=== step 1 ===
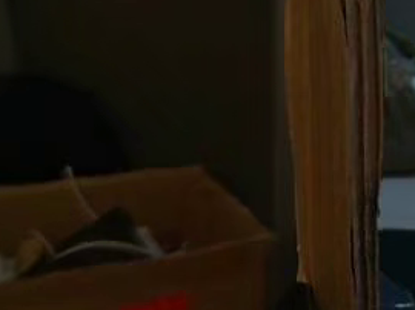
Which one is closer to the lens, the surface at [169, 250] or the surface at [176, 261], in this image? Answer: The surface at [176, 261] is nearer.
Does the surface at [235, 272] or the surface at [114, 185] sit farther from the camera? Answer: The surface at [114, 185] is further away.
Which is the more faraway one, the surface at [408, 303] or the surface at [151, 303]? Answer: The surface at [151, 303] sits farther back.
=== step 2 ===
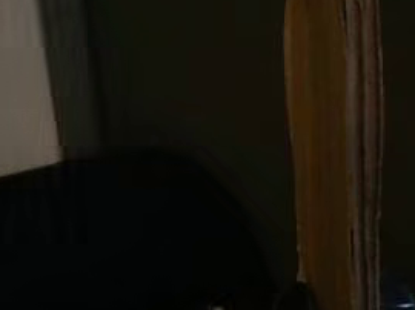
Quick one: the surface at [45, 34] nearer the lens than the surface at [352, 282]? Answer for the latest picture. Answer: no
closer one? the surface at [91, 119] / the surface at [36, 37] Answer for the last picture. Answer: Should be the surface at [36, 37].
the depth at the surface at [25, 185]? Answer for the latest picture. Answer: Somewhere near 24.8 inches.
